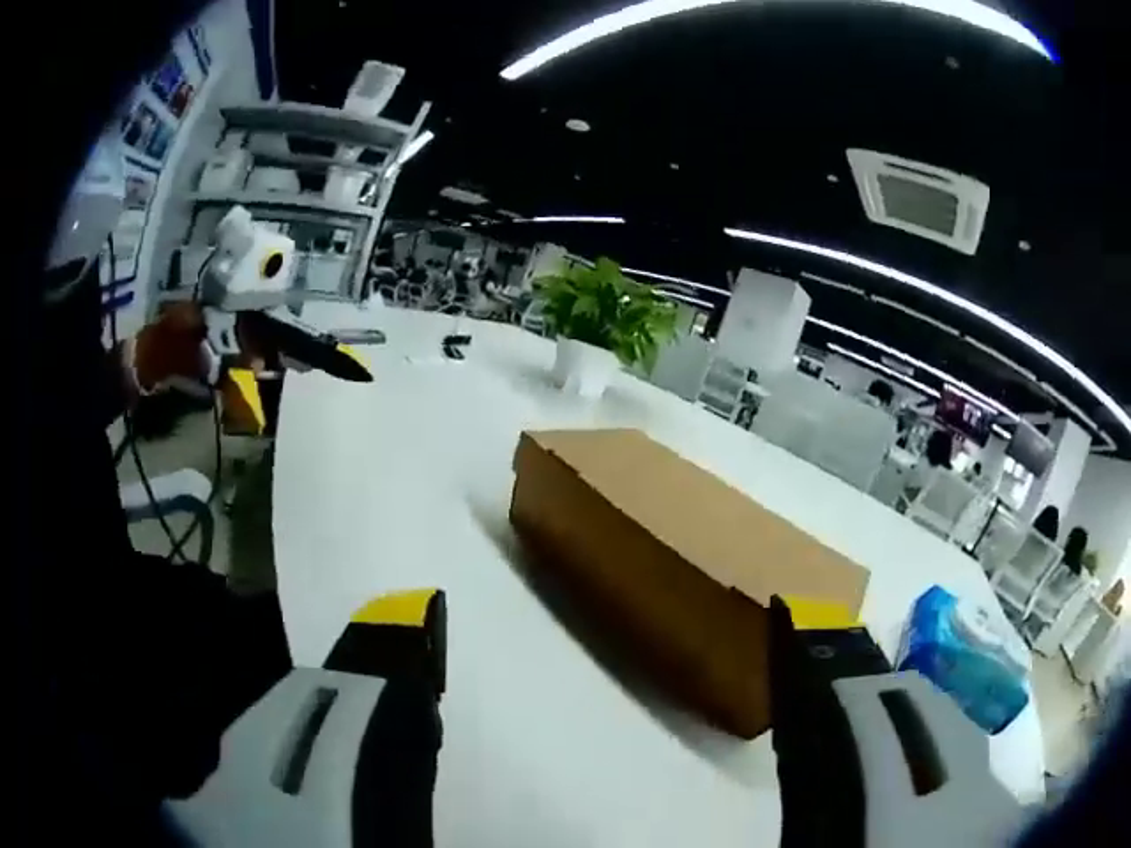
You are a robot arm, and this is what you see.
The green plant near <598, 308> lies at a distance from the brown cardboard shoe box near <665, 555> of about 66.6 cm.
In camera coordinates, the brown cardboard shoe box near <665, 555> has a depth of 21.8 cm.
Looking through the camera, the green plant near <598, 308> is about 78.5 cm away.
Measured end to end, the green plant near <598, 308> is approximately 34.6 cm.
